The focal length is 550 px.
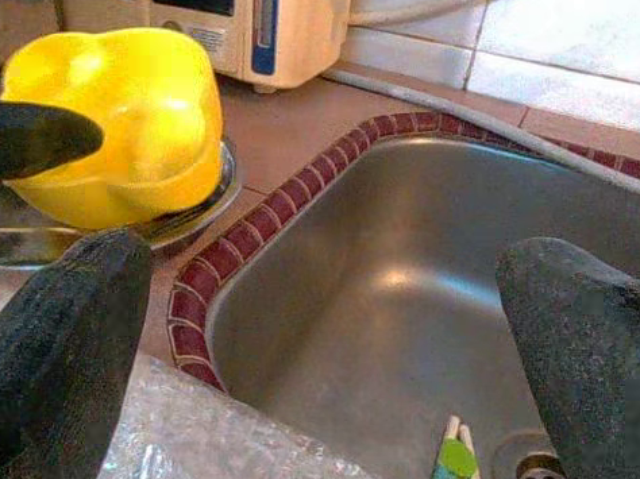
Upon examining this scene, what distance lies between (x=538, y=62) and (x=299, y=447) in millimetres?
410

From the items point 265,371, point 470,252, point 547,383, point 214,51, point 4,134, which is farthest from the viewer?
point 470,252

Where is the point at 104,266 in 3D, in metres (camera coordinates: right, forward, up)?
(-0.033, 0.079, -0.004)

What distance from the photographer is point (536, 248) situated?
0.095 meters

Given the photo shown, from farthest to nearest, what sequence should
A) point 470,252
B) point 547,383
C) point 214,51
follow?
point 470,252 → point 214,51 → point 547,383

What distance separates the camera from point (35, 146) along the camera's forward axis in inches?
7.71

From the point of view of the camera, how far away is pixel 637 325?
72 millimetres

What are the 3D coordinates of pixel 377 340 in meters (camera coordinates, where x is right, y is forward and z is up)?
(0.042, 0.412, -0.075)

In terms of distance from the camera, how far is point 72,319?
0.217ft

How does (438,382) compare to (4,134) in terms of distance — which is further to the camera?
(438,382)

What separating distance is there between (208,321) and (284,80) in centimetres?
21.0

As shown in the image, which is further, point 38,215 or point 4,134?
point 38,215

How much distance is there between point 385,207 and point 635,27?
0.226 m

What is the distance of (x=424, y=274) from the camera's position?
1.474 feet

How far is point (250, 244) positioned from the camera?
27.3cm

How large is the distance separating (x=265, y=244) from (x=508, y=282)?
19.4 cm

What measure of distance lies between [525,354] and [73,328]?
71mm

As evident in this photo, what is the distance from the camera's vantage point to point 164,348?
0.674 feet

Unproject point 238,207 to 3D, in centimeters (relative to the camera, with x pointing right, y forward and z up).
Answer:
(-4.5, 29.3, 1.8)

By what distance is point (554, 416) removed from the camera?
0.085 metres

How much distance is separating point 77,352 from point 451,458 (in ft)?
1.072

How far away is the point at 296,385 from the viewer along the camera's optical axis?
14.08 inches

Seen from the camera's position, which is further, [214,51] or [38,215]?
[214,51]
